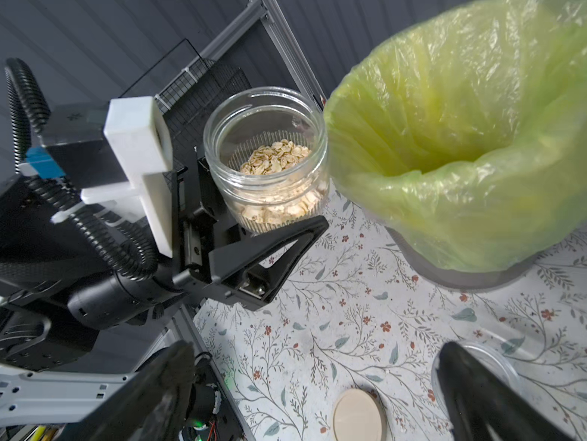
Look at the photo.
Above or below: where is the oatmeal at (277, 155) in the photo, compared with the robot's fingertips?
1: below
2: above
2

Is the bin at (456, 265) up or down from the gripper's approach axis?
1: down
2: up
1

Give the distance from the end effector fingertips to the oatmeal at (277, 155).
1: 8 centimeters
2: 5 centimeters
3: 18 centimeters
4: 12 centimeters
4

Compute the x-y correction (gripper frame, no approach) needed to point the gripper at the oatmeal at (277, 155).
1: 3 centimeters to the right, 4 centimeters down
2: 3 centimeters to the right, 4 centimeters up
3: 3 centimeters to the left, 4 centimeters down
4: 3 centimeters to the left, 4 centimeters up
4

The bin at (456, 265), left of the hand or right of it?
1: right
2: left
1

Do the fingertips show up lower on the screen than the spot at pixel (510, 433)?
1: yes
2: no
2

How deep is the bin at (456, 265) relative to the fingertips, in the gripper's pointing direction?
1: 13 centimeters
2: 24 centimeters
1

